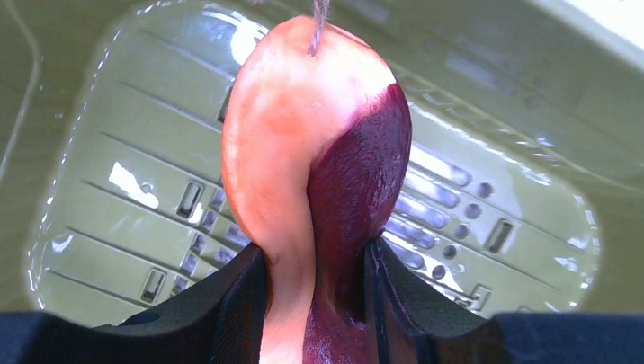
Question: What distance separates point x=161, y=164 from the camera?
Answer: Approximately 24.5 cm

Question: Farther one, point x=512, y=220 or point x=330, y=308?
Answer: Point x=512, y=220

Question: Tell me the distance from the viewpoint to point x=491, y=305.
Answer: Approximately 26.3 cm

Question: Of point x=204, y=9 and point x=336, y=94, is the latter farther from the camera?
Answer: No

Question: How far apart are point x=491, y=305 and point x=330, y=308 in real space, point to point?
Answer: Approximately 18.6 cm

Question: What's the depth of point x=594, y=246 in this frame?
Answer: Approximately 25.3 cm

